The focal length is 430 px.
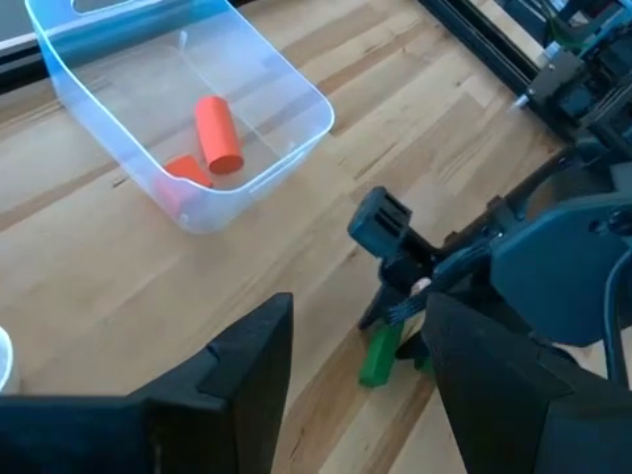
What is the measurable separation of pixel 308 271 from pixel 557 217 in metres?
0.222

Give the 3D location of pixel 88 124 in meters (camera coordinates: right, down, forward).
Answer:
(-0.177, -0.088, 0.336)

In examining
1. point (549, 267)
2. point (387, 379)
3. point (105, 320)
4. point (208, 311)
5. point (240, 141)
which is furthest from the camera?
point (240, 141)

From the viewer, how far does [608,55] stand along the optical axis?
21.49 inches

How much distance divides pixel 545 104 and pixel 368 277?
1.434 feet

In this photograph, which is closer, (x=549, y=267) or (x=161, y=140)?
(x=549, y=267)

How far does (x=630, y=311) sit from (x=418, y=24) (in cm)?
55.3

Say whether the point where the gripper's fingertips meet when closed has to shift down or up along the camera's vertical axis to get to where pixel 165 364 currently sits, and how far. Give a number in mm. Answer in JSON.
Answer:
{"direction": "down", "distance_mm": 66}

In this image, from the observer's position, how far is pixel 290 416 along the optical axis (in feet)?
1.003

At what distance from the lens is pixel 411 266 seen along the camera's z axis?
0.914 feet

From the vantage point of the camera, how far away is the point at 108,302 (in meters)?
0.294

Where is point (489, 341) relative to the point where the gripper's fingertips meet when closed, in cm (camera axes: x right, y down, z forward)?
(1.9, -0.1, -3.1)

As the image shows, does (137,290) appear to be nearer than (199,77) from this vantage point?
Yes

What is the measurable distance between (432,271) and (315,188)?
171 mm

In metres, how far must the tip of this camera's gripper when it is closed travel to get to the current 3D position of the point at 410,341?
0.257

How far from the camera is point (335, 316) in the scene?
0.355 m

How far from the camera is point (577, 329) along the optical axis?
190 mm

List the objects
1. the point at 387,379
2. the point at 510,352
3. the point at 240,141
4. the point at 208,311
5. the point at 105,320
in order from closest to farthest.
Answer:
the point at 510,352 < the point at 105,320 < the point at 208,311 < the point at 387,379 < the point at 240,141

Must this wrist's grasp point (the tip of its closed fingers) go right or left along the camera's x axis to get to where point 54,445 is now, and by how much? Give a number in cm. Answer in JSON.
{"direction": "left", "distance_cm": 3.5}

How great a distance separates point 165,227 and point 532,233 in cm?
26.1

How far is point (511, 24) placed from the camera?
0.726m

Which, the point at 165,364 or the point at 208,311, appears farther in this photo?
the point at 208,311

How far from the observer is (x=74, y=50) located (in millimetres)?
349

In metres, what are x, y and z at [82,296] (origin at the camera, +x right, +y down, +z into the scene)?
(-0.157, 0.040, 0.290)

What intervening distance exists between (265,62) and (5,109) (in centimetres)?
20.2

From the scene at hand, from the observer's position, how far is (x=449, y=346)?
0.300 ft

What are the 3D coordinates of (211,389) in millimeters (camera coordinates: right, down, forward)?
(-15, 22, 61)
